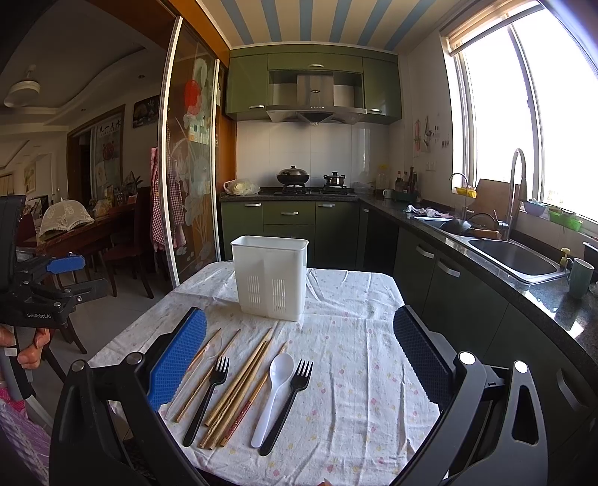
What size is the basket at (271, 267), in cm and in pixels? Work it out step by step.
Actual size ≈ 16.8 cm
Opposite edges: (265, 316), (270, 237)
Apparent size = √((270 − 265)² + (316 − 237)²) = 79 px
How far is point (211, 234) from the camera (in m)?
1.96
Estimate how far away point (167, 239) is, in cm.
120.4
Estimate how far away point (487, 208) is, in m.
0.94
